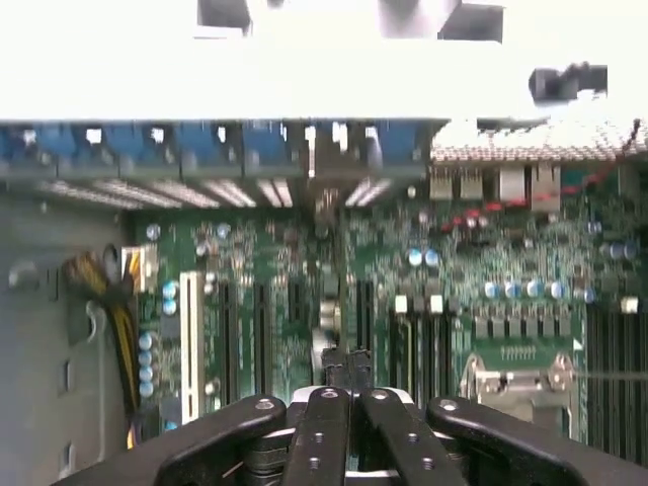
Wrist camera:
Estimate, in the real 3D scene, the distance from pixel (441,294) to pixel (454,113). Answer in a sentence. I get 6.6 in.
Camera distance of pixel (367,272)? Tell me briefly. 9.5 in or so.
Is pixel (454,113) nearer the camera than pixel (586,418) is? Reply YES or NO. YES.
Depth-wise, which is further back, pixel (277,75) or pixel (594,395)? Answer in a sentence. The farther one is pixel (594,395).
